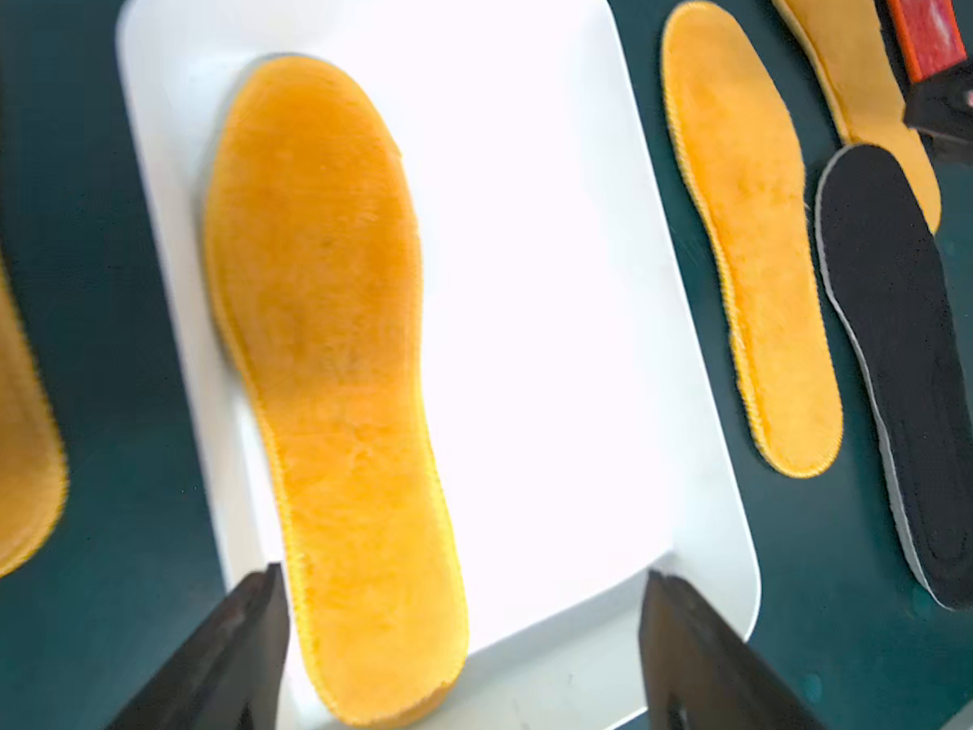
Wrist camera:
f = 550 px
Question: If the photo were a map with north at the top, would the black insole at (881, 268) be north of the orange-yellow insole at (734, 139)?
Answer: No.

Question: If the lens is focused on the black insole at (881, 268), should I tell the photographer to turn the focus nearer or farther to sharpen the orange plush insole at (310, 221)?
Answer: Nearer.

Question: Suppose scene points in front of the lens get negative z values. Which object's z is the maximum of the two, the black insole at (881, 268) or the orange plush insole at (310, 221)?
Answer: The orange plush insole.

Question: If this image were rotated 180 degrees, which side of the gripper would the black insole at (881, 268) be on, right or left?
Answer: Left.

Question: From the camera's perspective, if the gripper moves sideways to knock the orange-yellow insole at (734, 139) aside, is the gripper side closest to the orange-yellow insole at (734, 139) its left or right?
Answer: Right.

Question: Relative to the orange plush insole at (310, 221), is steering to the left a move toward or away from it?
Answer: Toward.

